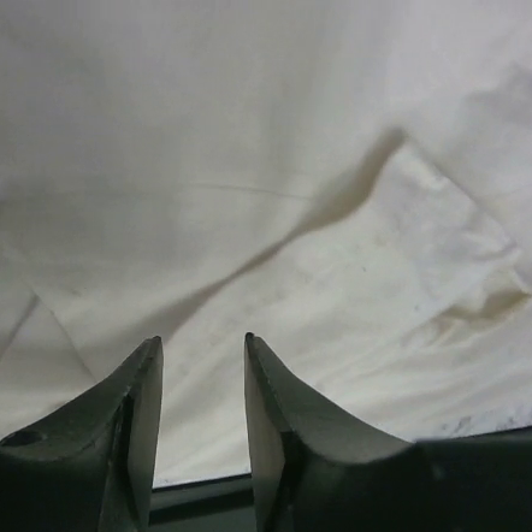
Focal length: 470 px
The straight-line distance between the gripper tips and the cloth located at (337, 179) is 8.8 centimetres.
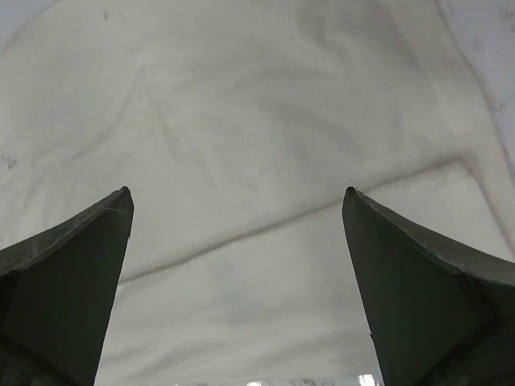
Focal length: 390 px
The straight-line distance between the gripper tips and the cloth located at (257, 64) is 14.4 centimetres.
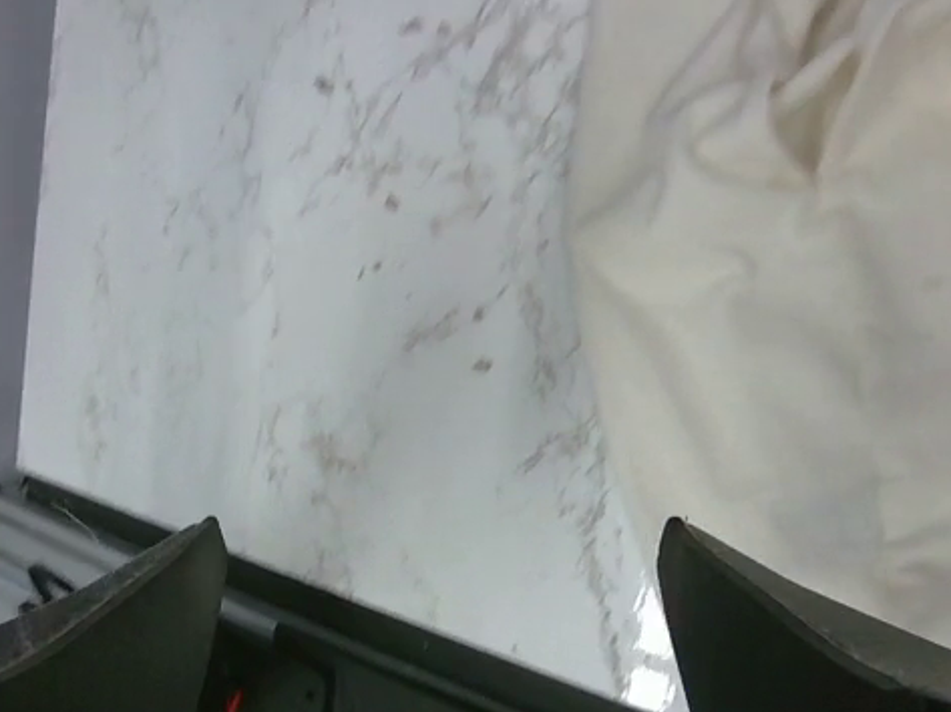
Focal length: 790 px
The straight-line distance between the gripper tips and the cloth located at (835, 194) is 24.3 centimetres.
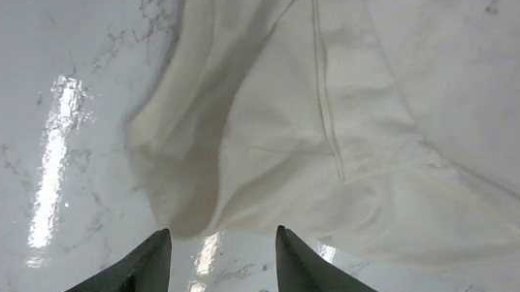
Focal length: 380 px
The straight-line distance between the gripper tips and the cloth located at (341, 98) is 21.4 centimetres.
